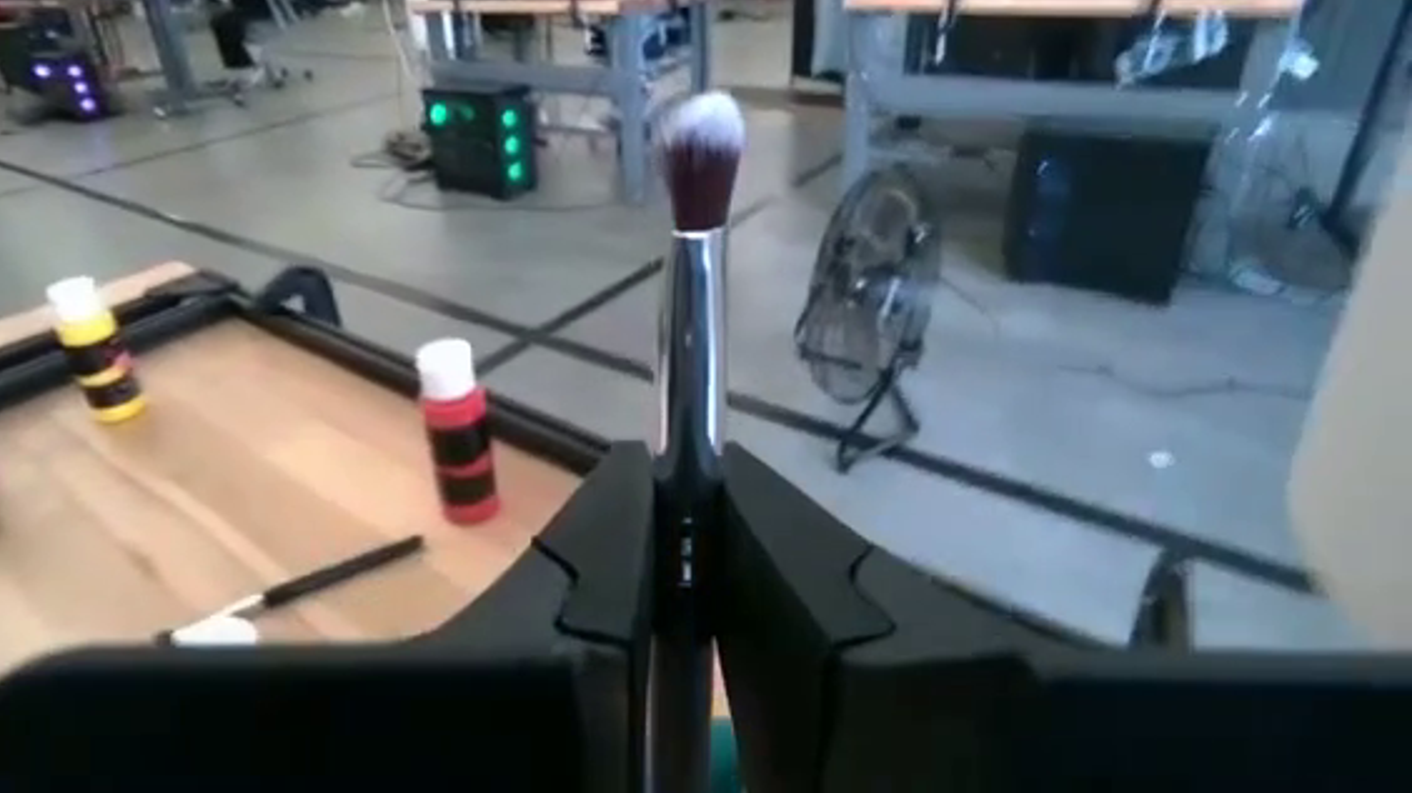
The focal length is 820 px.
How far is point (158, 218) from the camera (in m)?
3.712
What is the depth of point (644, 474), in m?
0.093
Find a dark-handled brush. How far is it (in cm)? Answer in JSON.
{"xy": [324, 579], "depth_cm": 40.9}
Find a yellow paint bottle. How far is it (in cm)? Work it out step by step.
Location: (86, 321)
Edge pixels: (67, 281), (122, 418)
Apparent size = √((122 - 67)² + (418 - 281)²) = 148 px
Actual size ≈ 9.9 cm
Depth = focal length · actual size / apparent size = 820 · 9.9 / 148 = 54.9 cm
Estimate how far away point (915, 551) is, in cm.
156.8
